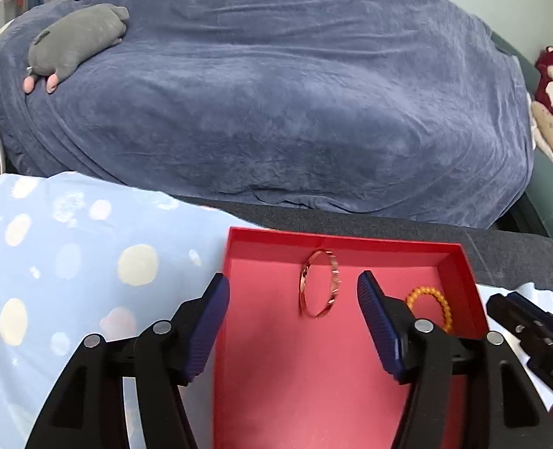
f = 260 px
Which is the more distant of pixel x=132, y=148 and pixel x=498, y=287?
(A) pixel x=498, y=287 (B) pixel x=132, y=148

(B) pixel x=132, y=148

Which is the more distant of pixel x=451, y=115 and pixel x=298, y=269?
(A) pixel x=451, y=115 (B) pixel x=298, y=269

(A) pixel x=451, y=115

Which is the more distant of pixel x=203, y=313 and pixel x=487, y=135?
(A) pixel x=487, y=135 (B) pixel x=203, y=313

(A) pixel x=487, y=135

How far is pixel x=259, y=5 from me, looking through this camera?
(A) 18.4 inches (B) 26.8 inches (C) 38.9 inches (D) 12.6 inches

(B) 26.8 inches

